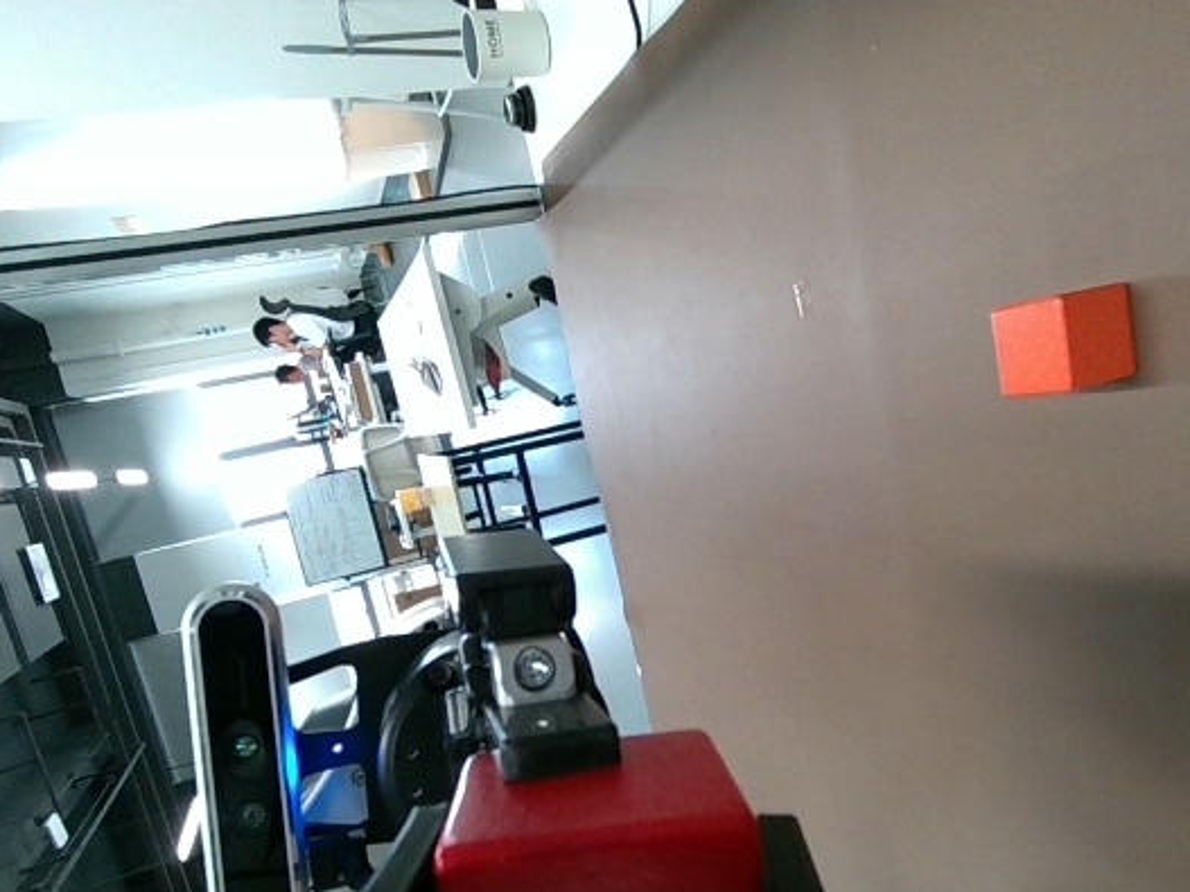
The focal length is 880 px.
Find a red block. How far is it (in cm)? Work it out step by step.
Location: (1069, 339)
Edges: (1056, 297), (1074, 390)
Span in the image = √((1074 − 1056)² + (390 − 297)²) = 95 px
Real span ≈ 4.9 cm
Distance from the camera = focal length × real span / span in the image = 880 × 4.9 / 95 = 45.4 cm
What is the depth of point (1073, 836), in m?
0.607
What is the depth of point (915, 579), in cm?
70.4
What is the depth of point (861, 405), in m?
0.715
